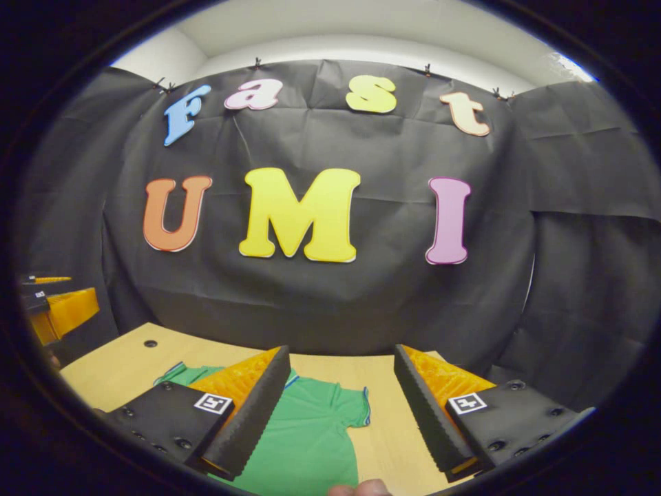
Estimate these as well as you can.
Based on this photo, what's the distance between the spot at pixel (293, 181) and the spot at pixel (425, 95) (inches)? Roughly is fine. 29
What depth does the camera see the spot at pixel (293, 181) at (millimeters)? 645
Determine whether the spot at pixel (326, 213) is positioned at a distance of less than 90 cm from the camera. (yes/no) Yes
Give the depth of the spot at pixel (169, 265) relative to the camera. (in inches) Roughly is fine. 25
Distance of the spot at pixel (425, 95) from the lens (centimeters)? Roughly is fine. 67
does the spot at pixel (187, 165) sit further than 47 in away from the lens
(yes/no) No
